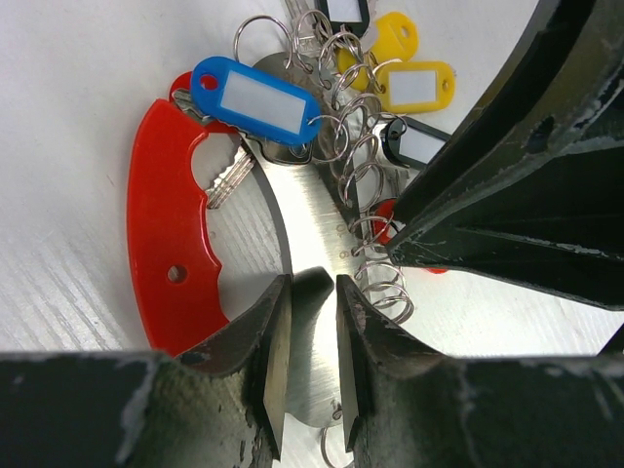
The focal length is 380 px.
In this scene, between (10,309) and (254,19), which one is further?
(254,19)

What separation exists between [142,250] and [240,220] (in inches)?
1.41

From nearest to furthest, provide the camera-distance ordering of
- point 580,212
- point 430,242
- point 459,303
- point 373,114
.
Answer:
point 580,212 → point 430,242 → point 373,114 → point 459,303

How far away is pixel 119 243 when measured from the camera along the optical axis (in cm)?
12.6

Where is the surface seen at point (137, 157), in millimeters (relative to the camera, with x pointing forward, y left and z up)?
(121, 58, 24)

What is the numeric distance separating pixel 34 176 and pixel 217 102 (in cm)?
6.1

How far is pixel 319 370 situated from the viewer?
0.509ft

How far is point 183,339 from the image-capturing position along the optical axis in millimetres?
128

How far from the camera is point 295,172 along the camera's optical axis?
150 millimetres

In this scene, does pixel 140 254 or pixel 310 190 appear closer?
pixel 140 254

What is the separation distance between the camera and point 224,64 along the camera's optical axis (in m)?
0.127

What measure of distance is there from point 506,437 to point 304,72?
0.148 m

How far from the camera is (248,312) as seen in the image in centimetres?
10.3

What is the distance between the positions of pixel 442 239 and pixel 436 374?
0.102 metres

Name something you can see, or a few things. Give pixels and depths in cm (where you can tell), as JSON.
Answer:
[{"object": "keyring", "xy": [364, 182]}, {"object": "red plastic crescent", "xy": [161, 224], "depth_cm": 12.4}, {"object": "keys", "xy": [234, 175], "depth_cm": 14.1}]

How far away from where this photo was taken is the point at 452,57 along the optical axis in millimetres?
187

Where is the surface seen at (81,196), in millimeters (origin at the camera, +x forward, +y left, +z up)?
(122, 76, 12)

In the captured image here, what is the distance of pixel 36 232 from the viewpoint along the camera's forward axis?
117 millimetres
